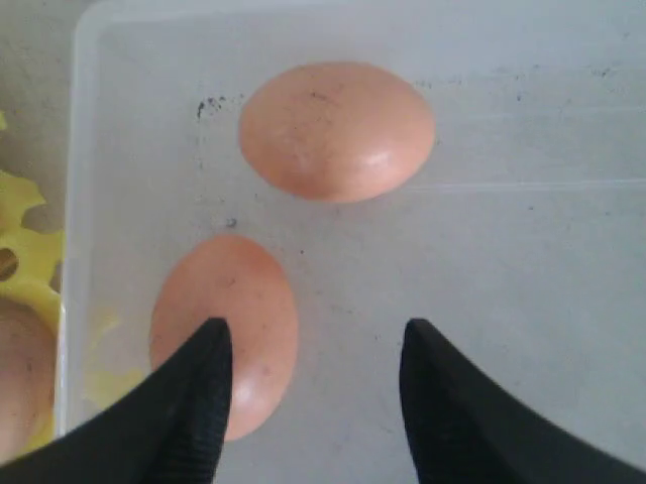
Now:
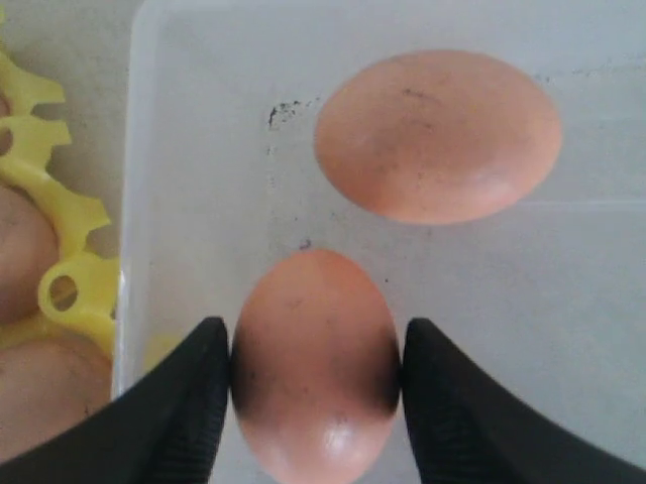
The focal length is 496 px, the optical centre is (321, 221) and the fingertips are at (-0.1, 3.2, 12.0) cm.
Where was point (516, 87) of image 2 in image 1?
[398, 93]
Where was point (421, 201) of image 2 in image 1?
[327, 183]
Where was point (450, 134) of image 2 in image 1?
[348, 130]
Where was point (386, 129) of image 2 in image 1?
[297, 125]
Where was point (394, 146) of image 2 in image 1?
[304, 139]
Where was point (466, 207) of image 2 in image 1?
[363, 188]
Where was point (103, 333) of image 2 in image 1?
[42, 300]
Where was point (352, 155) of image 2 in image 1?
[270, 146]
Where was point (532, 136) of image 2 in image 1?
[411, 132]
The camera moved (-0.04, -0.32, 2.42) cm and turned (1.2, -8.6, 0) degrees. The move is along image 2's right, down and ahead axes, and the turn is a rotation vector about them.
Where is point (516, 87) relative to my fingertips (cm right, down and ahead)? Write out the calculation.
Same point in image 1: (398, 93)
Lens distortion: small
Without the rotation = (398, 93) rotated by (-1.2, 8.6, 0) degrees = (476, 100)
Parallax in x = 476 − 516 = -40 px
Pixels from centre = 476 − 321 = 155 px
Depth = (focal length × move right − pixels from centre × move ahead) ÷ parallax = (496 × (-0.04) − 155 × 2.42) ÷ (-40) = (-19.84 − 375.1) ÷ (-40) = -394.94 ÷ (-40) = 9.9 cm
Right of the camera = (x − centre x) × depth ÷ focal length = (516 − 321) × 9.9 ÷ 496 = 3.9 cm
Down from the camera = (y − centre y) × depth ÷ focal length = (87 − 221) × 9.9 ÷ 496 = -2.7 cm
From the fingertips = (right, down, depth) − fingertips = (3.9, -2.7, 9.9) − (-0.1, 3.2, 12.0) = (4.0, -5.9, -2.1) cm
Would closing now pinch that exact spot? no
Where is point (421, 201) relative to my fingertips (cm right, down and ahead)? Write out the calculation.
Same point in image 1: (327, 183)
Lens distortion: small
Without the rotation = (327, 183) rotated by (-1.2, 8.6, 0) degrees = (402, 193)
Parallax in x = 402 − 421 = -19 px
Pixels from centre = 402 − 321 = 81 px
Depth = (focal length × move right − pixels from centre × move ahead) ÷ parallax = (496 × (-0.04) − 81 × 2.42) ÷ (-19) = (-19.84 − 196.02) ÷ (-19) = -215.86 ÷ (-19) = 11.4 cm
Right of the camera = (x − centre x) × depth ÷ focal length = (421 − 321) × 11.4 ÷ 496 = 2.3 cm
Down from the camera = (y − centre y) × depth ÷ focal length = (201 − 221) × 11.4 ÷ 496 = -0.5 cm
From the fingertips = (right, down, depth) − fingertips = (2.3, -0.5, 11.4) − (-0.1, 3.2, 12.0) = (2.4, -3.7, -0.6) cm
Would closing now pinch that exact spot? no
